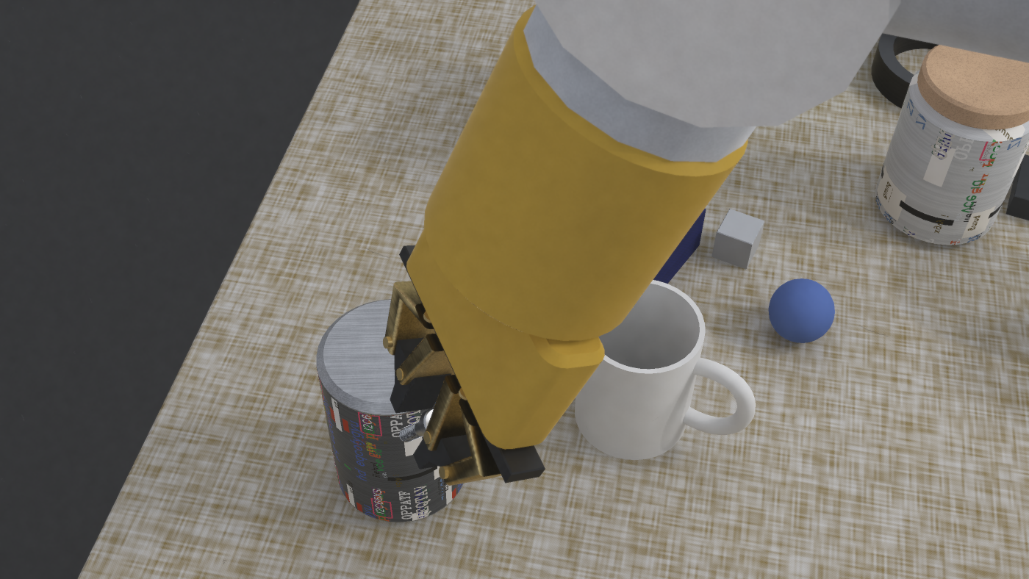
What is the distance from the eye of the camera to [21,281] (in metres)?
1.776

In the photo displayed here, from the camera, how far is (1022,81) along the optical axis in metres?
0.729

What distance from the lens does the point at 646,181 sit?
12.47 inches

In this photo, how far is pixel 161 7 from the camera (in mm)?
2229

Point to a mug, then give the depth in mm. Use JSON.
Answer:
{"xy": [658, 396], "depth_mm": 639}

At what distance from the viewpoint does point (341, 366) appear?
1.930ft

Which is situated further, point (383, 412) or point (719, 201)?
point (719, 201)

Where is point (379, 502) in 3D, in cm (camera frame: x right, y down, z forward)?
(-7.2, 11.4, 63.7)

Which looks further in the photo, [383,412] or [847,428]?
[847,428]

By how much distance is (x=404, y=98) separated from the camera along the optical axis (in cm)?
89.4

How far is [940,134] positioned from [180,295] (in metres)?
1.280

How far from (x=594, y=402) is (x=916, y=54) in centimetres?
45.9

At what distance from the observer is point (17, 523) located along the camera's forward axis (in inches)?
59.31

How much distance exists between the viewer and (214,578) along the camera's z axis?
2.074 ft

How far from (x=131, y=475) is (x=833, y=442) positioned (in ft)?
1.325

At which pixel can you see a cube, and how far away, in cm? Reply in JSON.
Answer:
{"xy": [737, 239], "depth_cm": 76.7}

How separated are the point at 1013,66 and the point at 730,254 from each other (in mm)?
209

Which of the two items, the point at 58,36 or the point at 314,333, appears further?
the point at 58,36

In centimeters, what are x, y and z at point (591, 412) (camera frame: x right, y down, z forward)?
(4.3, 6.9, 67.0)
